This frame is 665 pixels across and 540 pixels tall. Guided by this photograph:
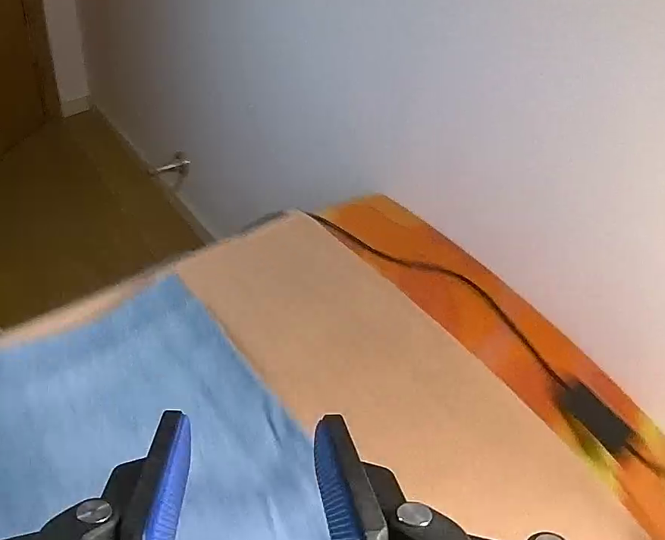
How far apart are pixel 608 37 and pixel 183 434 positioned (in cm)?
33.9

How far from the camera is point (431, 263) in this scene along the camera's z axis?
1.306ft

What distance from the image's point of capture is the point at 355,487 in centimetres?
8.1

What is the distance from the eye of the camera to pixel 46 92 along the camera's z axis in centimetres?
120.1

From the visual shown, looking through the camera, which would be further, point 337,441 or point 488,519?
point 488,519

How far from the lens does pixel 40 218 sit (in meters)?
1.000

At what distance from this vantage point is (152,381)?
263 mm

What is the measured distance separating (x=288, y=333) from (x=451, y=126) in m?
0.229

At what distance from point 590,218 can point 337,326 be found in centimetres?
21.0

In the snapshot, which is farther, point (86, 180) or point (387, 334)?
point (86, 180)

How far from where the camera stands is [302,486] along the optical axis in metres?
0.226

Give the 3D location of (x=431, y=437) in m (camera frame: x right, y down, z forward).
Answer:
(0.062, 0.098, 0.266)

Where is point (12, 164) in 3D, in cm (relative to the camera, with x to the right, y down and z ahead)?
(-98.3, -35.7, 120.3)

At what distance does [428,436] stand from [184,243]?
0.798 meters

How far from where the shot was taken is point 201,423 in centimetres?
24.6

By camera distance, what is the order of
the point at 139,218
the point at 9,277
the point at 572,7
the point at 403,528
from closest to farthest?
the point at 403,528 → the point at 572,7 → the point at 9,277 → the point at 139,218

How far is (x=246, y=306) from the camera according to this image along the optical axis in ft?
1.082

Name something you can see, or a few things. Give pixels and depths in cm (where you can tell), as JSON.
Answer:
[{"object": "pants", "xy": [89, 406], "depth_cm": 24.1}, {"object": "black cable", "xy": [509, 321]}]
